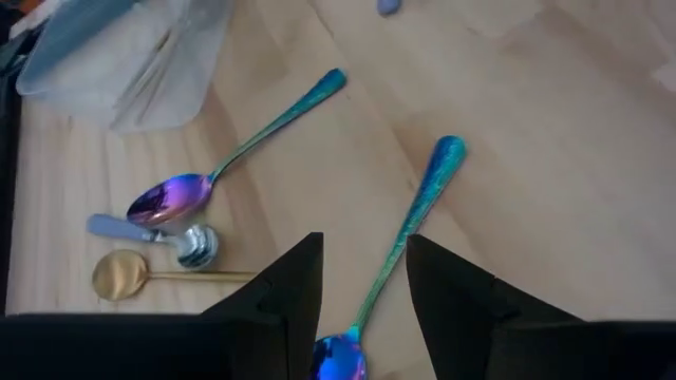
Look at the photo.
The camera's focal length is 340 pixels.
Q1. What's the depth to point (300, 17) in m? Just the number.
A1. 0.316

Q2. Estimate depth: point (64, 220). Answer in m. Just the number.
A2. 0.328

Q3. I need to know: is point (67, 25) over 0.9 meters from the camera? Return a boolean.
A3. False

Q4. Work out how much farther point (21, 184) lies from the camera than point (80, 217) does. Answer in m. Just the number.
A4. 0.057

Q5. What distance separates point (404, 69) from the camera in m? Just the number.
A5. 0.254

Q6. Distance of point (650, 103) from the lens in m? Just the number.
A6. 0.188

